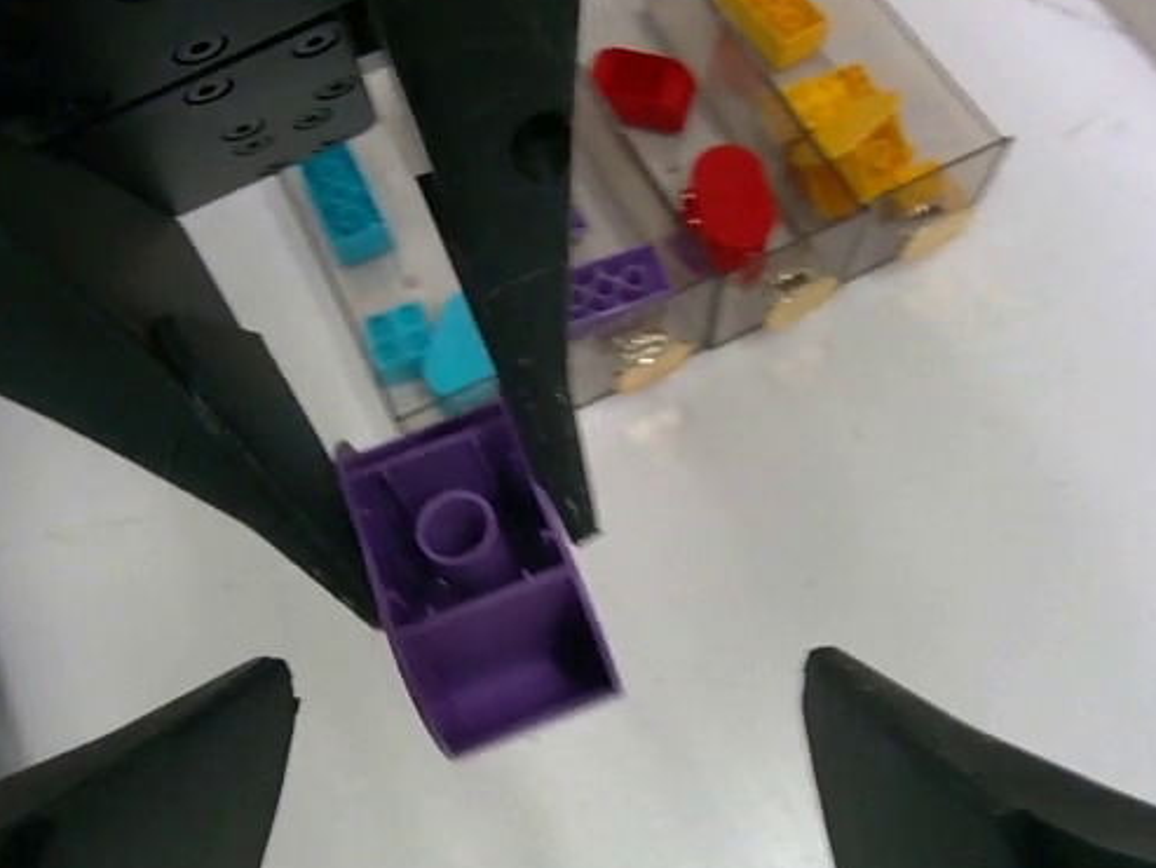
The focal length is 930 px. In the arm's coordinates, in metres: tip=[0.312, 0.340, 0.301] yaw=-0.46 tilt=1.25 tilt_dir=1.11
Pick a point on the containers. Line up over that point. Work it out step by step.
Containers: at (927, 184)
Going straight down, the gripper lands at: (552, 698)
Gap right in the picture ≈ 0.168 m
Gap up in the picture ≈ 0.282 m
Picture right, in the arm's axes = (cos(yaw), sin(yaw)) = (cos(-0.46), sin(-0.46)) = (0.896, -0.444)
Picture up, in the arm's axes = (-sin(yaw), cos(yaw)) = (0.444, 0.896)
Move = gap right * picture right + gap up * picture up = 0.168 * (0.896, -0.444) + 0.282 * (0.444, 0.896) = (0.276, 0.178) m
Goal = tip + move = (0.312, 0.340) + (0.276, 0.178) = (0.588, 0.518) m
Distance to move = sqrt(0.276^2 + 0.178^2) = 0.328 m
Lined up before moving (within 0.02 m)? 0.328 >= 0.02, so no
